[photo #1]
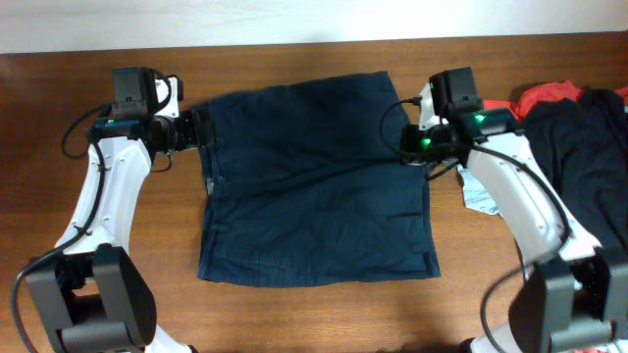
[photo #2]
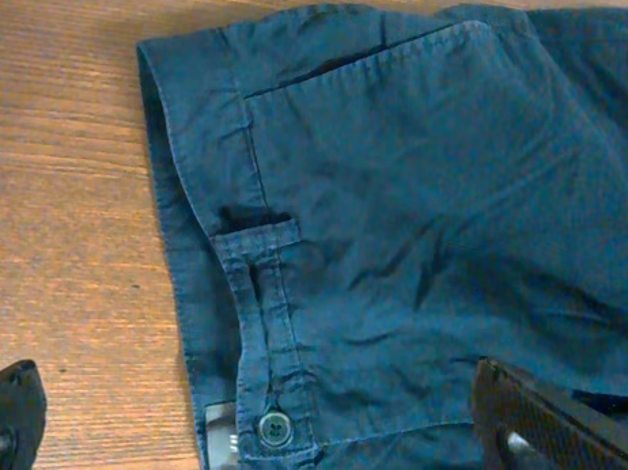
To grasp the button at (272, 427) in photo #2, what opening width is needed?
It measures about 1.7 cm.
